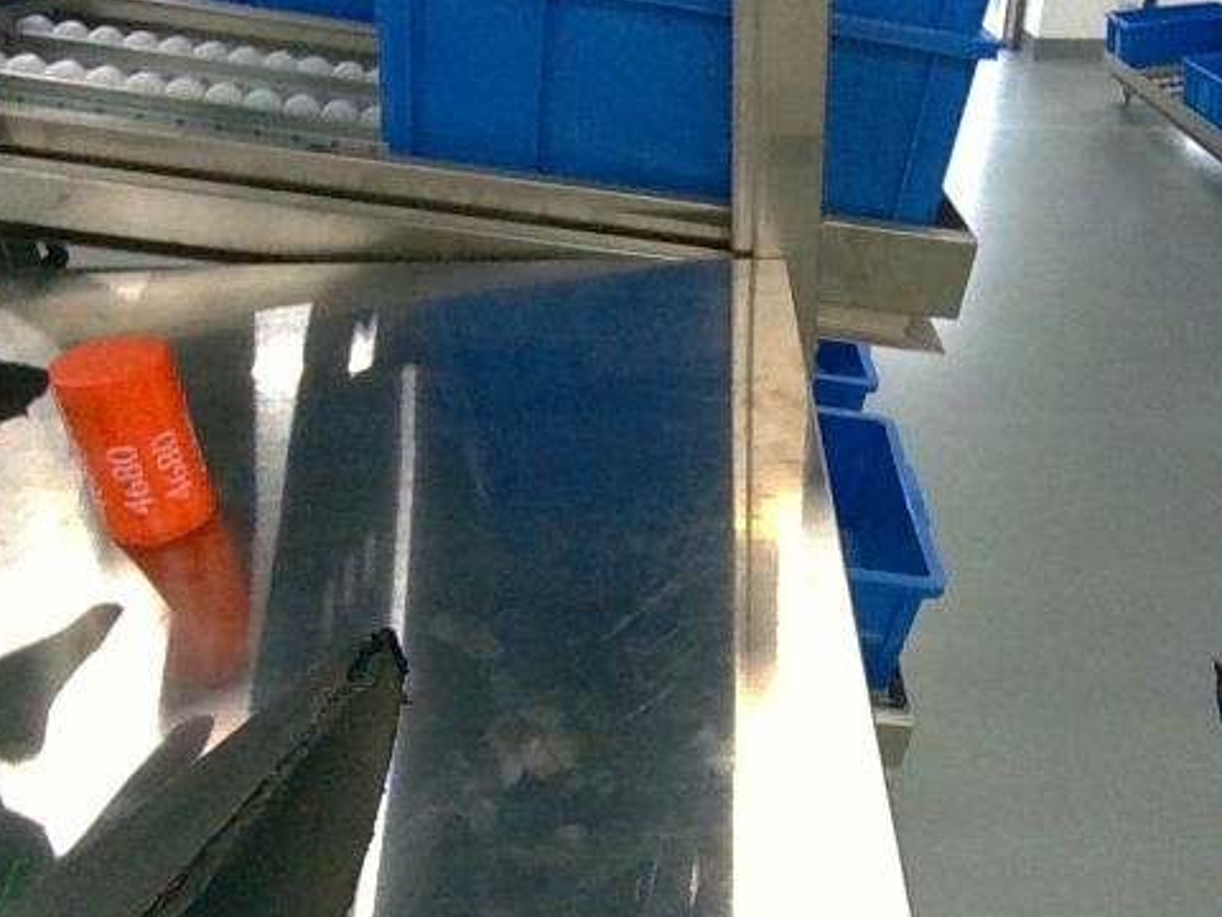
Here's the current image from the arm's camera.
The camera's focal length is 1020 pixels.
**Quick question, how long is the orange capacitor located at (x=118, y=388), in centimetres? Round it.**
9 centimeters.

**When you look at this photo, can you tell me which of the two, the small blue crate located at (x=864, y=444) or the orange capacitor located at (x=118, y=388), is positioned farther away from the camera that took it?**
The small blue crate.

